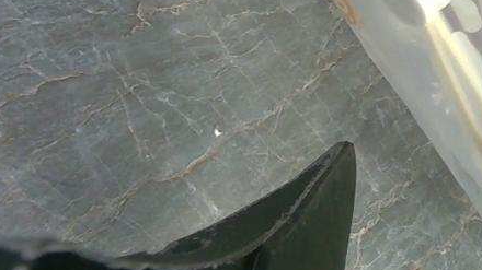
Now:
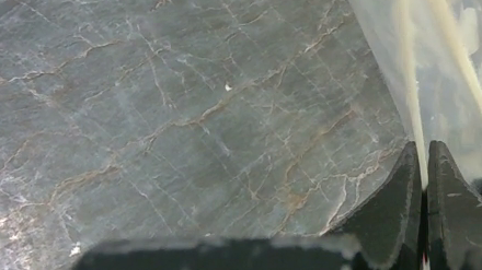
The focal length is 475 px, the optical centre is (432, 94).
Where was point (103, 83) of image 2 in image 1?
[59, 129]
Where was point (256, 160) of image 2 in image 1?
hidden
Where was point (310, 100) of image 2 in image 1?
[308, 145]
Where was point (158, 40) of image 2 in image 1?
[133, 74]
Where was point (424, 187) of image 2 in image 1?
on the gripper
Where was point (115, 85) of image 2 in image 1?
[76, 132]
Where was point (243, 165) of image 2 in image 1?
hidden
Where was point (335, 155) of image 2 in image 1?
hidden
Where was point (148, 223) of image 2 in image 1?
out of view
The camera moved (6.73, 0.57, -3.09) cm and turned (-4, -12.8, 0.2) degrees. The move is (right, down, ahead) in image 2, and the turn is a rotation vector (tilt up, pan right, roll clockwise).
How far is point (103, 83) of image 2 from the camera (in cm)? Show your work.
In image 1: (59, 129)
Lens distortion: small
Without the rotation = (59, 129) rotated by (4, 12.8, -0.2) degrees = (208, 94)
Disparity in x = 208 - 103 = 105 px
Pixels from centre = 208 - 432 = -224 px
Depth = (focal length * move right - pixels from centre * move ahead) / disparity = (475 * 6.73 - (-224) * (-3.09)) / 105 = (3196.75 - 692.16) / 105 = 2504.59 / 105 = 23.9 cm
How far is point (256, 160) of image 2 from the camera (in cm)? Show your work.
In image 1: hidden, so can't triangulate
Depth ≈ 27.2 cm
